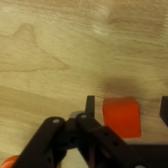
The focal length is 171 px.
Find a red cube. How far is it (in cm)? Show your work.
Position in the image: (122, 120)
Edge pixels: (103, 119), (139, 116)
Size in the image = √((139 − 103)² + (119 − 116)²) = 36 px
True size ≈ 3.3 cm
Distance from the camera = focal length × true size / size in the image = 171 × 3.3 / 36 = 15.7 cm
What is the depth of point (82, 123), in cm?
11.2
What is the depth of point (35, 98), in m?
0.187
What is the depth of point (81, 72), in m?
0.180
